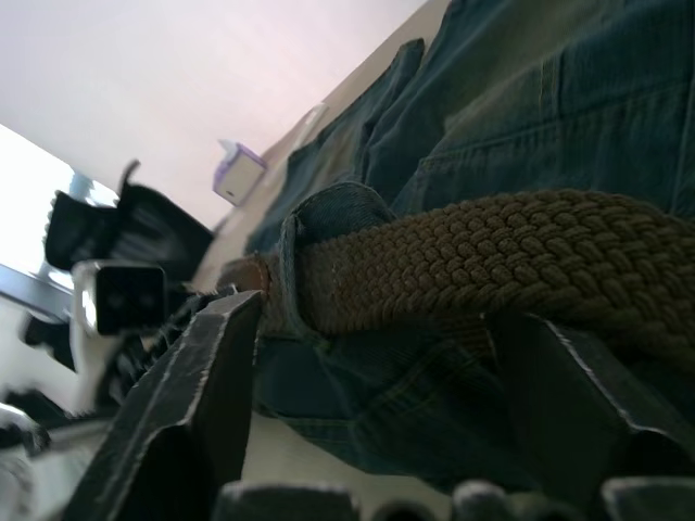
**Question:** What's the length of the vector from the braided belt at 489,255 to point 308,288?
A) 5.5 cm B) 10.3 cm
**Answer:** A) 5.5 cm

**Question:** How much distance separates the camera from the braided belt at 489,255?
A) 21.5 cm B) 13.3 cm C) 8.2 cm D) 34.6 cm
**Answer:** C) 8.2 cm

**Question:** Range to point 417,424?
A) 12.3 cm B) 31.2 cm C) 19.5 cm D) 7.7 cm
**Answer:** A) 12.3 cm

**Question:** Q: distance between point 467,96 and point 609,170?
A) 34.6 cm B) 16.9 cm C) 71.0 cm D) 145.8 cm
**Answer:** B) 16.9 cm

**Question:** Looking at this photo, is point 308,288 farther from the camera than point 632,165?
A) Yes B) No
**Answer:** B) No

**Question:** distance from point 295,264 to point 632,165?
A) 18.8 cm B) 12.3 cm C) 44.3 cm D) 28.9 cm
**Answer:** B) 12.3 cm

